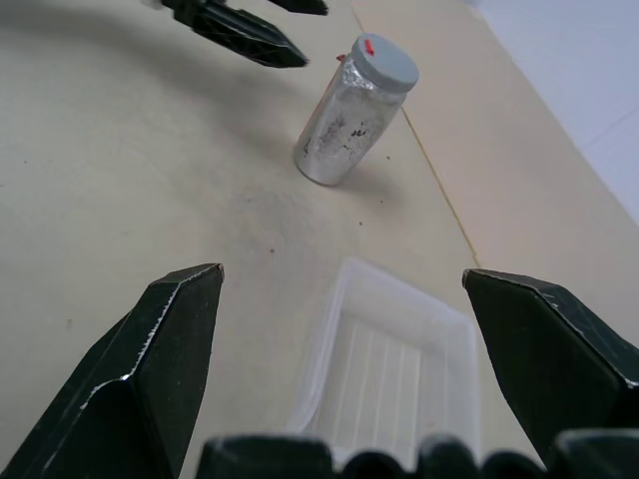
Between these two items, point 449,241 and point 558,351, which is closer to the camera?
point 558,351

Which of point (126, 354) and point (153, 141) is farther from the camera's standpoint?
point (153, 141)

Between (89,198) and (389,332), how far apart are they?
22.6 centimetres

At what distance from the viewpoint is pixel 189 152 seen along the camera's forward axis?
31.0cm

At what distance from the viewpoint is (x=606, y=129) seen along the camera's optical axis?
66.5cm

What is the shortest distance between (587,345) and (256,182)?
283 millimetres

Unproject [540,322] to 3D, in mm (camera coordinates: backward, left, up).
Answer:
(-73, -42, -16)

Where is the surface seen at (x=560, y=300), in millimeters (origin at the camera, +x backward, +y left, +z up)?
(-72, -45, -12)

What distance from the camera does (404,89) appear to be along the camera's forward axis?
276 mm

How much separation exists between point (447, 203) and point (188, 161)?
27.1 cm

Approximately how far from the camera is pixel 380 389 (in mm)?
262

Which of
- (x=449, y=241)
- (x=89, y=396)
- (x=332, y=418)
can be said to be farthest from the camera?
(x=449, y=241)

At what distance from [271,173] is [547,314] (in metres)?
0.285

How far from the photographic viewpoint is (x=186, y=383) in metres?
0.075

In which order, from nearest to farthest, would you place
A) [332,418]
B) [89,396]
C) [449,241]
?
[89,396] → [332,418] → [449,241]

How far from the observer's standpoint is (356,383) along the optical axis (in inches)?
10.03

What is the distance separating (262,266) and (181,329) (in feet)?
0.678

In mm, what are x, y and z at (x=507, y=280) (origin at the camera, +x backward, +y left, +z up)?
(-85, -42, -9)

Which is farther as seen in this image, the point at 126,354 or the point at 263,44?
the point at 263,44

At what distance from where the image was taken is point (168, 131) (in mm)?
312

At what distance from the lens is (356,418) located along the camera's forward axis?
24.1 cm

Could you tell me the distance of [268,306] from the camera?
0.264 meters

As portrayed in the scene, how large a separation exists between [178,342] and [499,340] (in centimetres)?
6.8
